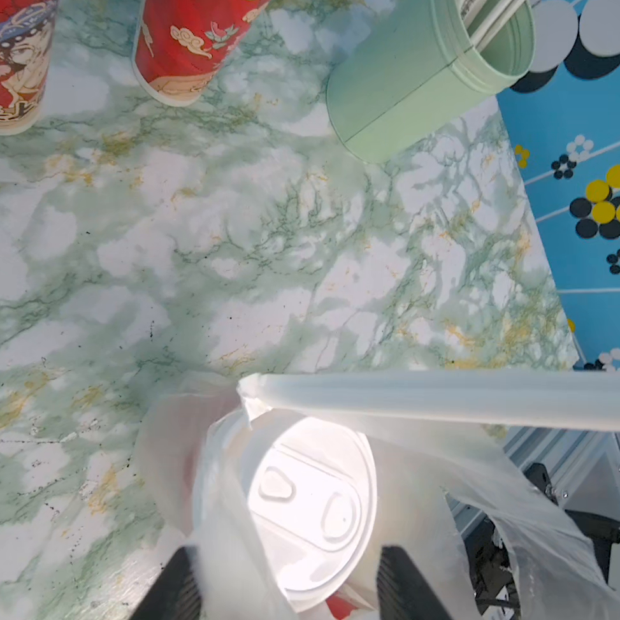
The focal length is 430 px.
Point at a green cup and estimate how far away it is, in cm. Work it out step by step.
Position in the image: (416, 73)
Edge pixels: (381, 22), (470, 108)
Apparent span = √((470 − 381)² + (108 − 22)²) = 124 px
Real span ≈ 10.5 cm
Depth = focal length × real span / apparent span = 430 × 10.5 / 124 = 36.4 cm
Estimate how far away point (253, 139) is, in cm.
39.2
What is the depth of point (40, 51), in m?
0.23
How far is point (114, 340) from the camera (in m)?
0.32
